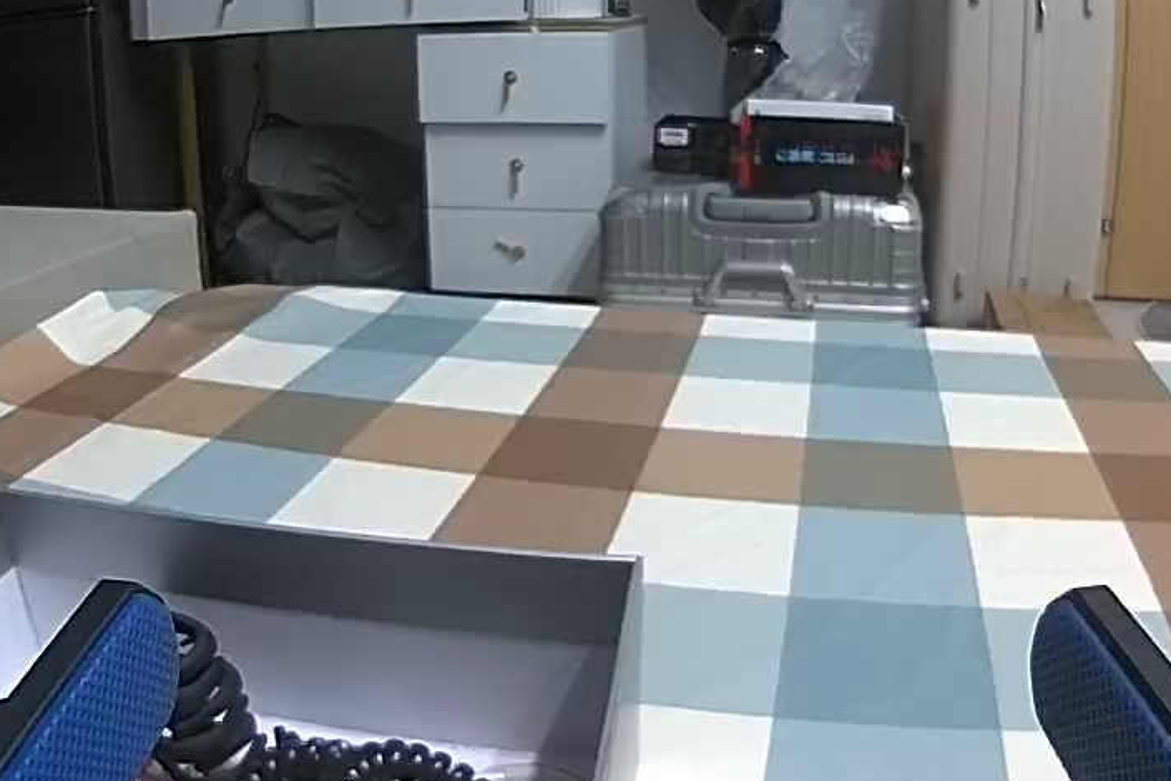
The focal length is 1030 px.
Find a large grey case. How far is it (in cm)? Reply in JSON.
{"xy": [678, 241], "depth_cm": 146.7}
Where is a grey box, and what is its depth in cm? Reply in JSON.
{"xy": [374, 638], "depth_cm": 23.8}
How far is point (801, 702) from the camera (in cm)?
26.5
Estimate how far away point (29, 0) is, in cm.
178.3
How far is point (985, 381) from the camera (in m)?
0.491
